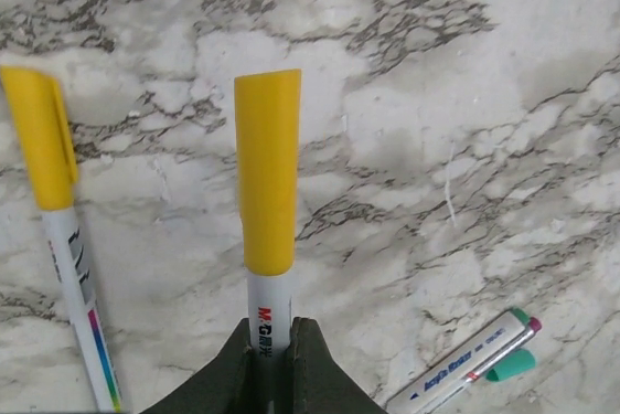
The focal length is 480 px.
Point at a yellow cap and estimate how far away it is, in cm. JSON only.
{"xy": [32, 88], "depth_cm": 13.5}
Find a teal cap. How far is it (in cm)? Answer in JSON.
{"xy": [519, 361], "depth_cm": 28.1}
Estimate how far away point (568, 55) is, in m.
0.221
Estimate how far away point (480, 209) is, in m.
0.235
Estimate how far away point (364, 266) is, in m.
0.219
